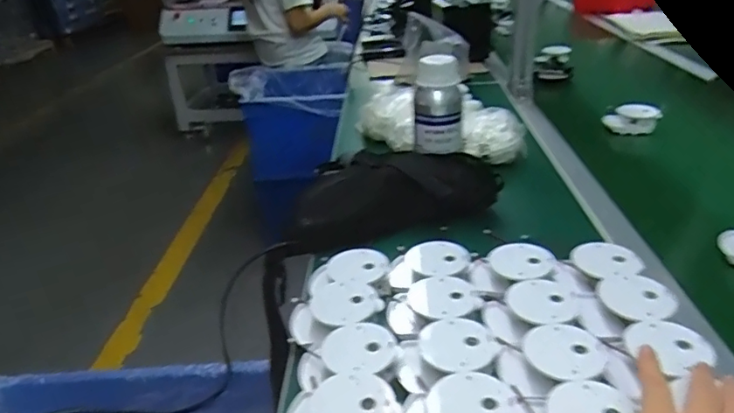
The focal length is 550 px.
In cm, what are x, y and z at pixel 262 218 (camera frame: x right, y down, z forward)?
(-35.1, 4.0, 183.8)

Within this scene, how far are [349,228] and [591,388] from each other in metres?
0.34

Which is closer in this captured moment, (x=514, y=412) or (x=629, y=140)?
(x=514, y=412)

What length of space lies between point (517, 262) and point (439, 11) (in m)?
1.00

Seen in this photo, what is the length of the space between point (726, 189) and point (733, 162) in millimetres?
43

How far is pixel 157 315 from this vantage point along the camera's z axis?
168.2 centimetres

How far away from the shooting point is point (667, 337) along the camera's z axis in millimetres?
449

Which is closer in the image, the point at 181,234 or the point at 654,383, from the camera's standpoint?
the point at 654,383

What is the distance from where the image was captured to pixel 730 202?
0.83 meters

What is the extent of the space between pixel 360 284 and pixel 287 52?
201.5 cm

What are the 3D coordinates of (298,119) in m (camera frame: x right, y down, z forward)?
(-0.236, -0.300, 1.884)

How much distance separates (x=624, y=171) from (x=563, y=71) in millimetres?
378

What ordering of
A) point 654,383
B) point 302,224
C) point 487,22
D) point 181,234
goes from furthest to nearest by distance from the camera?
1. point 181,234
2. point 487,22
3. point 302,224
4. point 654,383

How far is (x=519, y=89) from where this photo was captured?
112.8 centimetres

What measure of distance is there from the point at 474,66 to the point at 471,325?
1.05 meters

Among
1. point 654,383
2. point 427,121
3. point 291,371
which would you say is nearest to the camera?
point 654,383

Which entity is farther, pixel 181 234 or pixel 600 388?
pixel 181 234

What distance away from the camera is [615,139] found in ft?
3.11

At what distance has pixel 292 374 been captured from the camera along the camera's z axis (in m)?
0.47

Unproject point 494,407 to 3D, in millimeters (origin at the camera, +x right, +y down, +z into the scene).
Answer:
(92, 145, 395)

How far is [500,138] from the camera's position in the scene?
82.3cm

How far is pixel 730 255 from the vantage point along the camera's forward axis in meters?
0.60

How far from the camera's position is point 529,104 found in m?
1.08
